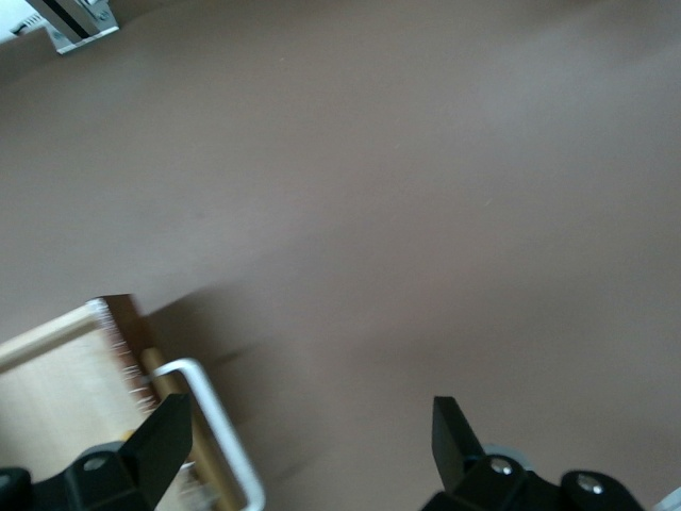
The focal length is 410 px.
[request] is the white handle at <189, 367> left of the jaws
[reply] yes
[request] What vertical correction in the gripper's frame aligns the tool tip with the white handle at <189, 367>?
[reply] 7.1 centimetres down
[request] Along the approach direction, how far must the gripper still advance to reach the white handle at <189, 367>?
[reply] 21.9 centimetres
